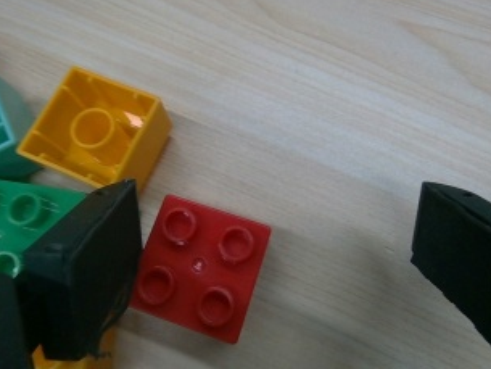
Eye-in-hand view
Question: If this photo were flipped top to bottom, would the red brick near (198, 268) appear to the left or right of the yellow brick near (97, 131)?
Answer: Right.

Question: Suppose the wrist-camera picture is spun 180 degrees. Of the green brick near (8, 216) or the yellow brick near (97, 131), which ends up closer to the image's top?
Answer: The green brick.

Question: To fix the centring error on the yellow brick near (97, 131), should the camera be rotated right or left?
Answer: Left.

